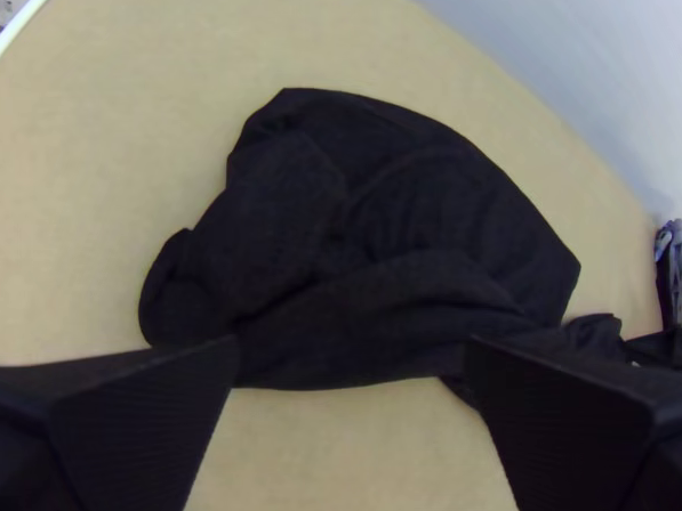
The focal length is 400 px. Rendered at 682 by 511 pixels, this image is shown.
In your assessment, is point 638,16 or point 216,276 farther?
point 638,16

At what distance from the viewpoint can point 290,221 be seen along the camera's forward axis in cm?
21.8

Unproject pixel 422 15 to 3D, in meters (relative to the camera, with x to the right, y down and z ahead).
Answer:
(0.091, -0.272, 0.380)

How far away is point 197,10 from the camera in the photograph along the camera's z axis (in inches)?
10.07

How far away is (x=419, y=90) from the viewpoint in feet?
1.135

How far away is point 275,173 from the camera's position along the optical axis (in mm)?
217

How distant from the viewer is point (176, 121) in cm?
23.6

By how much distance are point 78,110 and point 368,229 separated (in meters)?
0.219

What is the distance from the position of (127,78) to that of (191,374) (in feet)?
0.775

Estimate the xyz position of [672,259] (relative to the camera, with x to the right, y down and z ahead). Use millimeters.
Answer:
(595, 11, 524)

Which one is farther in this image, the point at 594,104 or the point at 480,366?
the point at 594,104

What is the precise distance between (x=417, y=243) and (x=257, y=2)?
246 mm

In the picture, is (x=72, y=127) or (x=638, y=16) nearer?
(x=72, y=127)

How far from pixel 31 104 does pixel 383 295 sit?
0.269 meters

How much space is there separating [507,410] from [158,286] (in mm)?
189

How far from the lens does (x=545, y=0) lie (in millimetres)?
378

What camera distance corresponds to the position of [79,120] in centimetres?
20.4

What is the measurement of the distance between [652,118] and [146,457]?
756 millimetres

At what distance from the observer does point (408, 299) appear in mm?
244

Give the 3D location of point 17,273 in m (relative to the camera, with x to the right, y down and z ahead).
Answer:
(-0.189, 0.011, 0.173)

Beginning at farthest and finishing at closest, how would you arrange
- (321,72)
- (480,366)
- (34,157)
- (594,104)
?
(594,104) > (321,72) > (34,157) > (480,366)

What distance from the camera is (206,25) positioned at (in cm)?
25.8

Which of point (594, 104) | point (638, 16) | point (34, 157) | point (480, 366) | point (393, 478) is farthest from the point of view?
point (594, 104)
